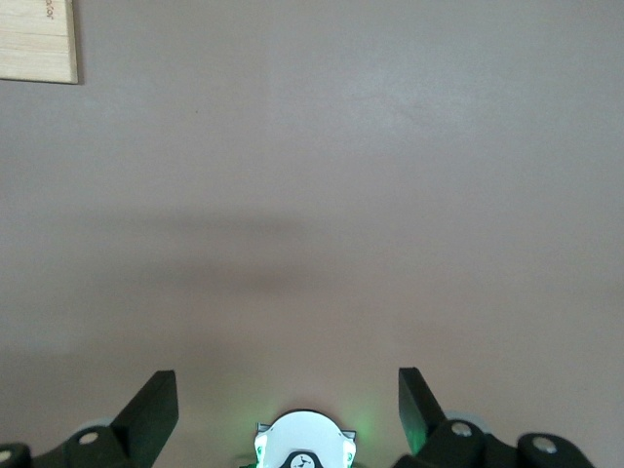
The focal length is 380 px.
am i right that the surface at (x=351, y=111) is further from camera than the surface at (x=324, y=398)
(a) Yes
(b) No
b
What's the depth to the surface at (x=232, y=216)?
(a) 2.172 metres
(b) 1.166 metres
(c) 0.626 metres
(d) 4.049 metres
c
What's the z-distance of the surface at (x=186, y=366) from the camera?
(a) 1.056 metres
(b) 0.691 metres
b
Need depth of the surface at (x=105, y=296) from the camera.
(a) 0.666 metres
(b) 1.043 metres
a
